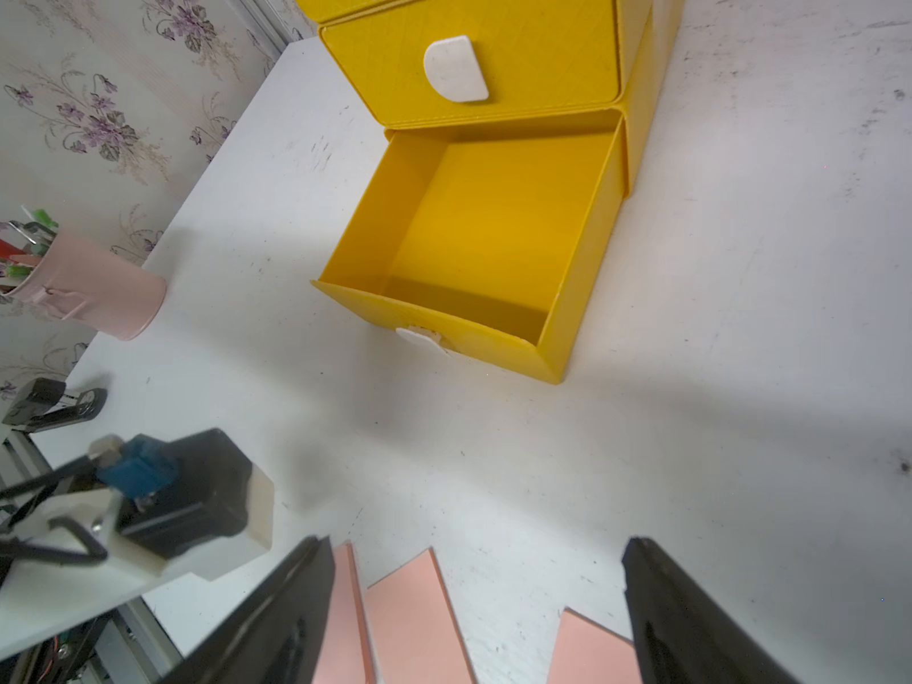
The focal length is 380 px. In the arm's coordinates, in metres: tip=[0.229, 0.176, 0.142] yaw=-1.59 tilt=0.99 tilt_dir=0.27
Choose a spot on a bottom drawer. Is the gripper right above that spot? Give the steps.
Bottom drawer: at (471, 248)
Going straight down, the gripper lands at: (570, 555)
Gap right in the image ≈ -0.057 m
Gap up in the image ≈ 0.210 m
Image right, in the arm's axes = (cos(yaw), sin(yaw)) = (cos(-1.59), sin(-1.59)) = (-0.019, -1.000)
Image up, in the arm's axes = (-sin(yaw), cos(yaw)) = (1.000, -0.019)
Move = gap right × image right + gap up × image up = -0.057 × (-0.019, -1.000) + 0.210 × (1.000, -0.019) = (0.211, 0.053) m
New position = tip + move = (0.229, 0.176) + (0.211, 0.053) = (0.440, 0.229) m
Distance to move = √(0.211² + 0.053²) = 0.218 m
Lined up (within 0.02 m)? 0.218 ≥ 0.02, so no
